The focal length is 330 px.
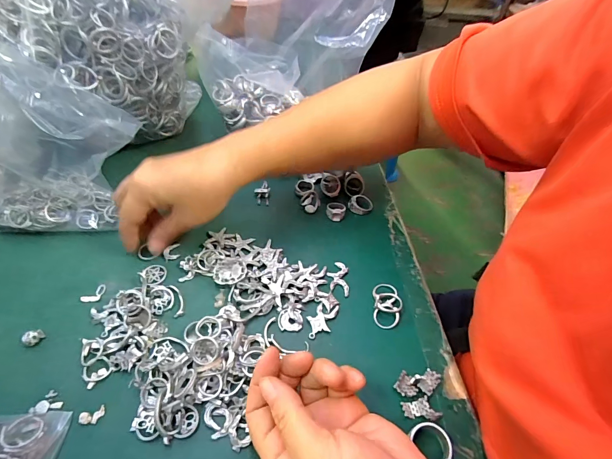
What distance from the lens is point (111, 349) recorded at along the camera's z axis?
0.831ft

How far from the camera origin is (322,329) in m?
0.280

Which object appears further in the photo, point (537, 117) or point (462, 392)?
point (462, 392)

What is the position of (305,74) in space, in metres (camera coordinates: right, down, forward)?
(-0.001, -0.204, 0.440)

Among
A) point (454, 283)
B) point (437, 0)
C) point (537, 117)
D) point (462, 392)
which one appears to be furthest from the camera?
point (437, 0)

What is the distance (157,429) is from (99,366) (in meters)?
0.071

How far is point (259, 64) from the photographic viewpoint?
0.382 m

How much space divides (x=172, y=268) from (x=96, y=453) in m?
0.147

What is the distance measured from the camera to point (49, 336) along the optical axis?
261 mm

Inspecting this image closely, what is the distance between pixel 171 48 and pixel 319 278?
0.284 m

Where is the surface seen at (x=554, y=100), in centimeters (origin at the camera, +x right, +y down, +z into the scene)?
(14.8, -7.6, 19.9)

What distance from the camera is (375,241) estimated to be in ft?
1.140

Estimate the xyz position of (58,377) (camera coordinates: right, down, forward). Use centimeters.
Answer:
(-18.4, 11.0, 24.2)

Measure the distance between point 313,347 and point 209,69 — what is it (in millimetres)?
301

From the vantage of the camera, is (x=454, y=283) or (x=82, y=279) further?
(x=454, y=283)

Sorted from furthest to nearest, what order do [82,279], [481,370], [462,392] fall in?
1. [82,279]
2. [462,392]
3. [481,370]

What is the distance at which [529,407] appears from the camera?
191 millimetres

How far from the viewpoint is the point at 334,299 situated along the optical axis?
11.69 inches

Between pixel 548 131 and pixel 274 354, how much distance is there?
0.223 m

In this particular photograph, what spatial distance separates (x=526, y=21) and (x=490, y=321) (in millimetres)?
200

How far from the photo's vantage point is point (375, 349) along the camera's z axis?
274mm

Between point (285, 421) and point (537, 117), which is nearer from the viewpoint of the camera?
point (285, 421)

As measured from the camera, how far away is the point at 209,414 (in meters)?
0.232
